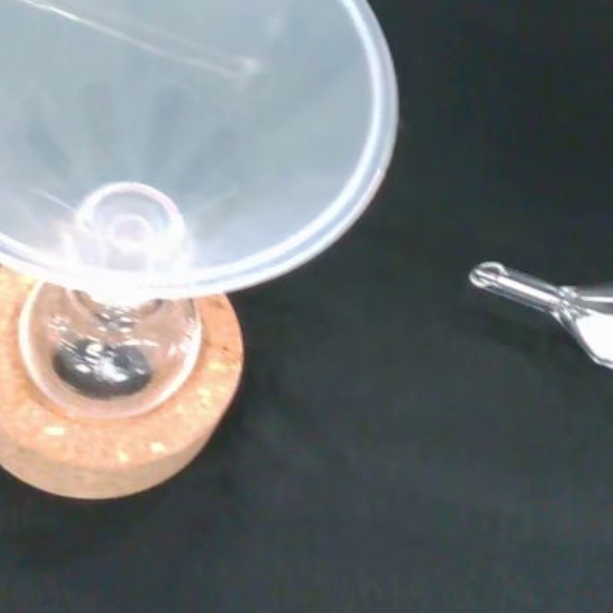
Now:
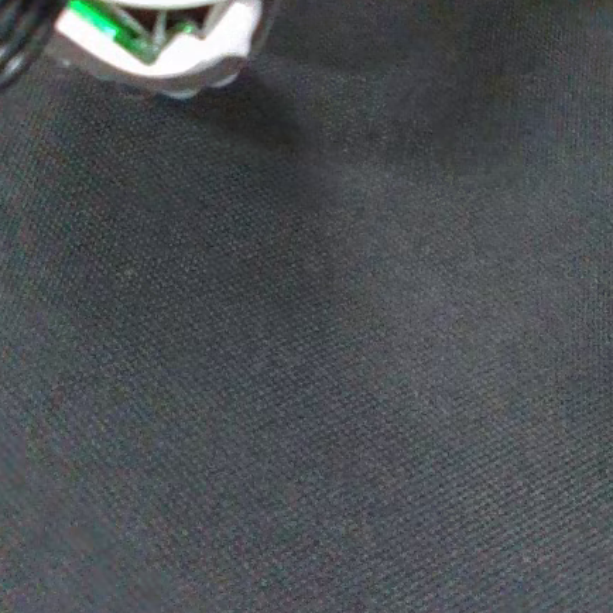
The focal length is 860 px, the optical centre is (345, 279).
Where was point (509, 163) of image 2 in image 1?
out of view
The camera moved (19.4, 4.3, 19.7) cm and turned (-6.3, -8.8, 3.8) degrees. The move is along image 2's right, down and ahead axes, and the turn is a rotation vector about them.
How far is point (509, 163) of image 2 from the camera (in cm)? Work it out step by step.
Match in image 1: out of view, so can't triangulate
Depth by eye ≈ 13.0 cm
